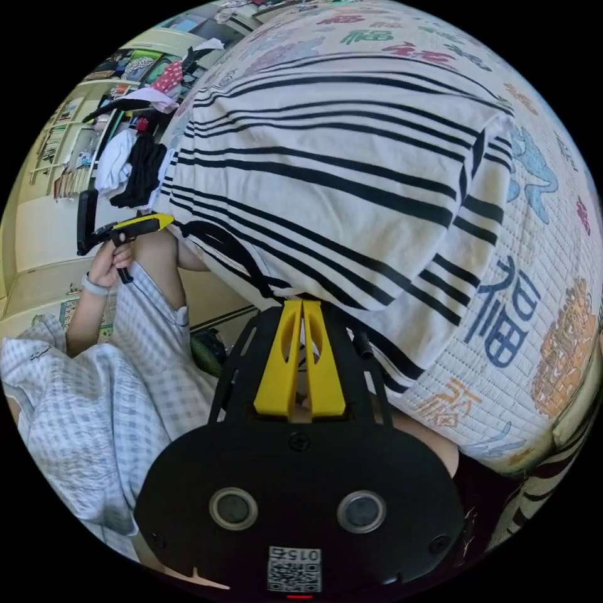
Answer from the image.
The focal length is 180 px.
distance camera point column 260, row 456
Looks like 4.0 cm.
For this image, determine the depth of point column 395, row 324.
14.5 cm or so.
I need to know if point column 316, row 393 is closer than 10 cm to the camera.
yes
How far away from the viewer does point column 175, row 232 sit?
Maybe 34.8 cm.
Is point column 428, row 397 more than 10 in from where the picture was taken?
no
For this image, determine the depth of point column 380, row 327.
I'd estimate 15.1 cm.
